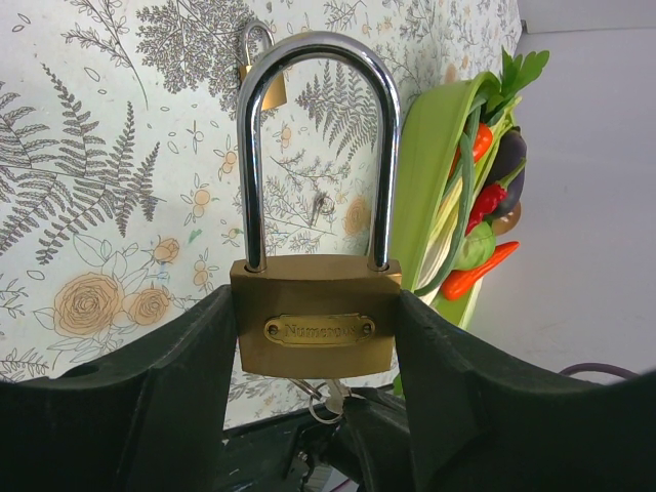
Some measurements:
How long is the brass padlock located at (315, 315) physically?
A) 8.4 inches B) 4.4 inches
B
